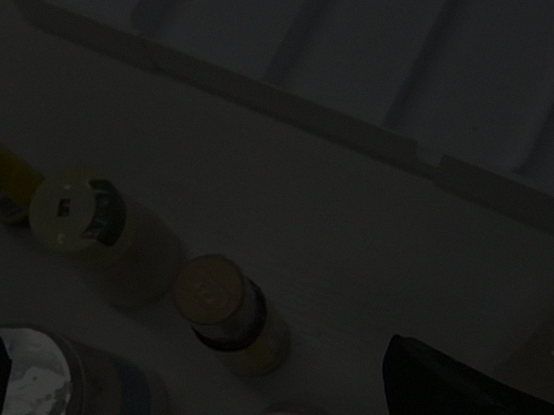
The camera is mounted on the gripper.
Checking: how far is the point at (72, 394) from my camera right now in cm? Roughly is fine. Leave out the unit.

24

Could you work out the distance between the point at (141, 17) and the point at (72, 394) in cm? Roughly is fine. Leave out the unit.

28

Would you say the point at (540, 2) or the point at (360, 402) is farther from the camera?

point at (540, 2)

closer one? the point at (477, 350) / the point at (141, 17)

point at (477, 350)

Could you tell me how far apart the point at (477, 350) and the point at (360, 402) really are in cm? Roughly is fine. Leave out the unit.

7

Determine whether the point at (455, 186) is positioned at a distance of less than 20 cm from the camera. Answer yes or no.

No

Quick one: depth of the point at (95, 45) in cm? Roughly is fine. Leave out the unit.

45

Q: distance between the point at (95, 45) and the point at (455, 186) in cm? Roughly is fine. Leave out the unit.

27

